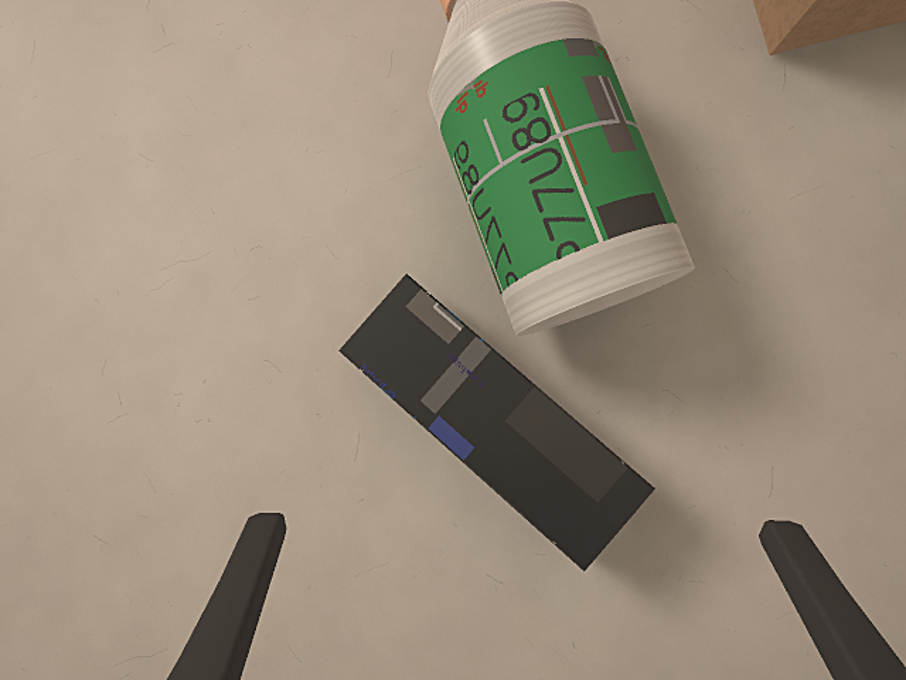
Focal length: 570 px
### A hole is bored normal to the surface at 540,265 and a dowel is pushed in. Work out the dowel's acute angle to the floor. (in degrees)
52°

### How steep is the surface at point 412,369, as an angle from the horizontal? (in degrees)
0°

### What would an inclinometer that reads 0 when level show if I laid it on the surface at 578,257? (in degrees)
16°

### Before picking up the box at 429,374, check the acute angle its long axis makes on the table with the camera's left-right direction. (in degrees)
41°

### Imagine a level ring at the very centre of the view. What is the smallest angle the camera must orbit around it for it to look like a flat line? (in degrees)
84°

